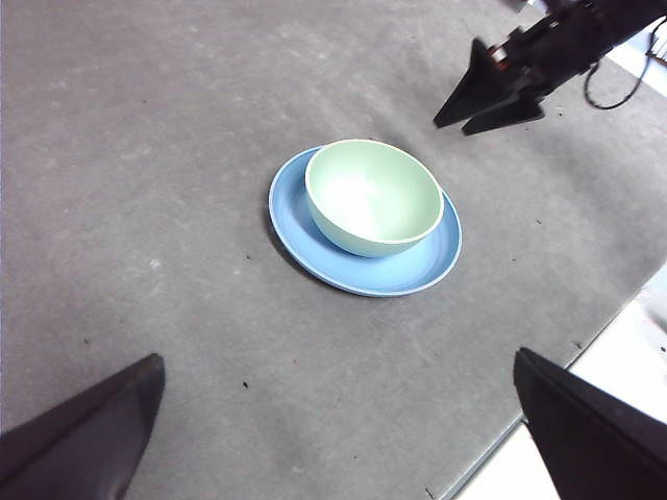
the blue plate located at <415, 270> approach-axis distance ahead of gripper:
12.8 inches
gripper tip distance to the green bowl located at <376, 203>:
15.9 inches
the blue plate located at <415, 270> side-to-side offset from the gripper axis:
right: 2.8 inches
